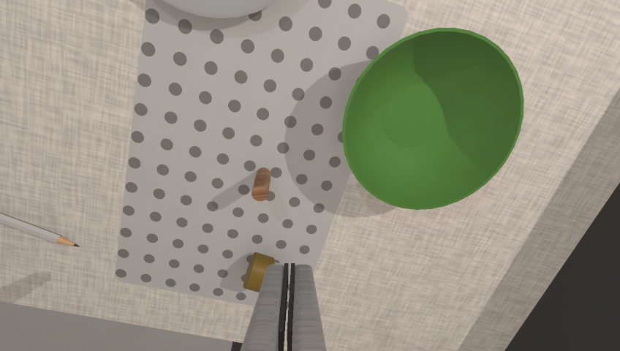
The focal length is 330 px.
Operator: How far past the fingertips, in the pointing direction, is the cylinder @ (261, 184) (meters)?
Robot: ~0.213 meters
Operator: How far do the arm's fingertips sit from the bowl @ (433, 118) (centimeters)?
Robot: ~30.8 centimeters
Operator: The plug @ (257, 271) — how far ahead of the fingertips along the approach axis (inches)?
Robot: ~9.2 inches
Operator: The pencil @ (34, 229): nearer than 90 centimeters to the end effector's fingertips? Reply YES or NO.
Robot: YES
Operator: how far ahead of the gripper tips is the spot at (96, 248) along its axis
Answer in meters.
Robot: ~0.262 meters
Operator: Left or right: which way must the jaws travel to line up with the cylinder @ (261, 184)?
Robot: Left
